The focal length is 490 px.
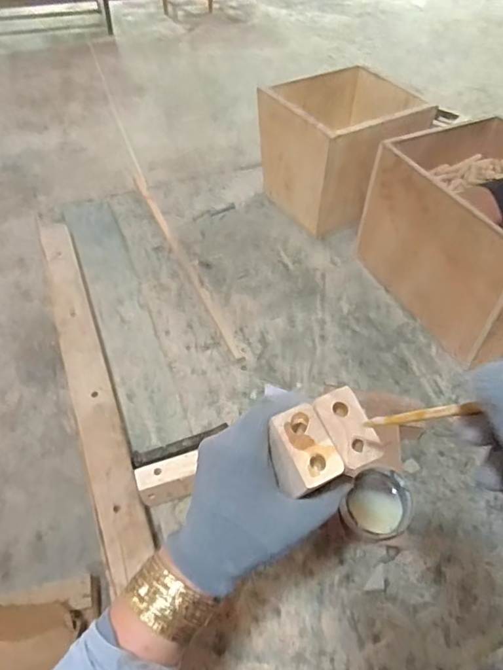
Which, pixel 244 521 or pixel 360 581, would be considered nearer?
pixel 244 521

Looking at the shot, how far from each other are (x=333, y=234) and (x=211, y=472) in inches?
31.76

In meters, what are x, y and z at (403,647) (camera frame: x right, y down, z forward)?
(0.169, 0.346, 0.548)

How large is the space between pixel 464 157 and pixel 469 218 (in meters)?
0.291

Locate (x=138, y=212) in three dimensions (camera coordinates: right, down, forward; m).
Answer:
(-0.242, -0.263, 1.058)

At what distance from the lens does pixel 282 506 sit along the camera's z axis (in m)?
0.308

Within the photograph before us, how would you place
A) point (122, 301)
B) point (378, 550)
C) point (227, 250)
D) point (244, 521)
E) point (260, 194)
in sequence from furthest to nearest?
point (260, 194), point (227, 250), point (122, 301), point (378, 550), point (244, 521)

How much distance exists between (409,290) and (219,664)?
64.0cm

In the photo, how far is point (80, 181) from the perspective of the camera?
2626mm

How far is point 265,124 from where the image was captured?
99.3 cm

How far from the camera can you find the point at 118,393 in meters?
0.745

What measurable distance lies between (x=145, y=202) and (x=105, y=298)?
299mm

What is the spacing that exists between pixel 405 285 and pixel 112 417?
21.54 inches

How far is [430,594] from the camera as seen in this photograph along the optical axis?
0.591 m

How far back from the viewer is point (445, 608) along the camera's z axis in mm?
581

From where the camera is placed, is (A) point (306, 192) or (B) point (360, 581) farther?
(A) point (306, 192)

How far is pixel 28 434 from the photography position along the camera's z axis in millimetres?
1621

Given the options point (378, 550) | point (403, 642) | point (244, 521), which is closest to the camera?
point (244, 521)

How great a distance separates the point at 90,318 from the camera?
0.831 m

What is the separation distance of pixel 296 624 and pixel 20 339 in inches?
64.93

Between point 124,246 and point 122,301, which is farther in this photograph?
point 124,246

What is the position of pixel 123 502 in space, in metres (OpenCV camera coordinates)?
(-0.158, 0.207, 0.610)

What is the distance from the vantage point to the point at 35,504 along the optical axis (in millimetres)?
1460
